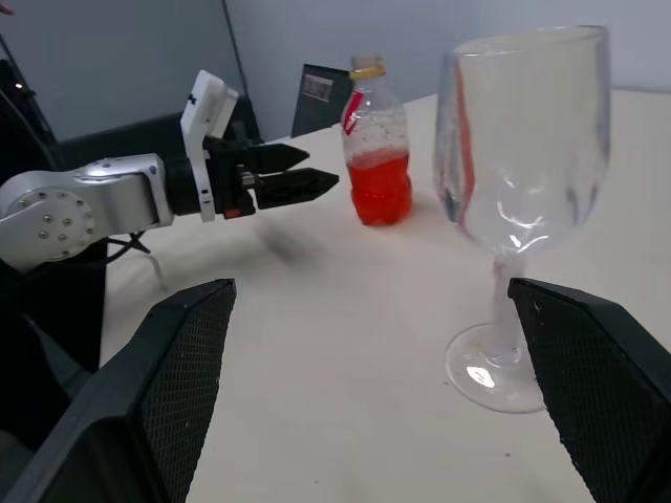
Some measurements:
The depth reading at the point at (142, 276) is 432 mm.
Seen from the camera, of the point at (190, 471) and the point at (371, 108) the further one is the point at (371, 108).
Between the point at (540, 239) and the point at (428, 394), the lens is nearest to the point at (540, 239).
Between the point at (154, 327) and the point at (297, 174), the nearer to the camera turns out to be the point at (154, 327).
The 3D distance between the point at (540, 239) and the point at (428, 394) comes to 116 mm.
